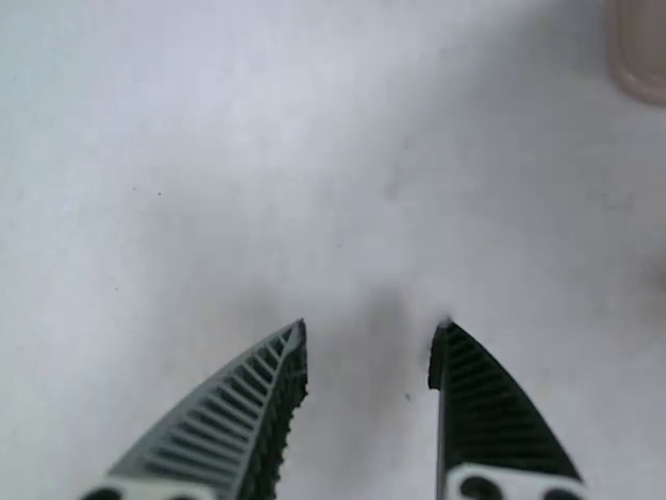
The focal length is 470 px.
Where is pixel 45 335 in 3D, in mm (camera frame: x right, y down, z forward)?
(-110, 33, 182)

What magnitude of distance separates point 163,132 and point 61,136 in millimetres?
53

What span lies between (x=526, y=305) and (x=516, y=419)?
54mm

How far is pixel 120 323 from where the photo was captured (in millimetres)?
173

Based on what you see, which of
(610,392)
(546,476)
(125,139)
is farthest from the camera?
(125,139)

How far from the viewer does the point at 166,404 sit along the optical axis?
0.523 feet

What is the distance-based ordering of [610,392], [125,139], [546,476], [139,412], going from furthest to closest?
[125,139] > [139,412] > [610,392] > [546,476]

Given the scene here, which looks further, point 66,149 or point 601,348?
point 66,149

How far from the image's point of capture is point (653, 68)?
12.5 centimetres

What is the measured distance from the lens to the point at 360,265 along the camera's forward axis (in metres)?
0.149

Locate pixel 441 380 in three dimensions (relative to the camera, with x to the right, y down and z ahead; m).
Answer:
(0.022, 0.027, 0.098)

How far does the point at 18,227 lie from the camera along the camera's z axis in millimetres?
200

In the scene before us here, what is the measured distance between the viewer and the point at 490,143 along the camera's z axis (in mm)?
145

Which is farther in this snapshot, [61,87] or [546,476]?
[61,87]

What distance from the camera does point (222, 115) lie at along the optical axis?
179 mm

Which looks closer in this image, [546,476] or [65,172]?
[546,476]

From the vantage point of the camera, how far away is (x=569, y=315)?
127 millimetres

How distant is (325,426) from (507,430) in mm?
71

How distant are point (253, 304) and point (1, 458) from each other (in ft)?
0.382

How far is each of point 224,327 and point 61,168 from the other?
106mm

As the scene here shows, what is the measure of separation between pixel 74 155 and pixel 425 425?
174mm

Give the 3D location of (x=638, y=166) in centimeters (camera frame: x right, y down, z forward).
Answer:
(8.3, -2.3, 13.0)

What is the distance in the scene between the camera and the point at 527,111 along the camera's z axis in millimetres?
143
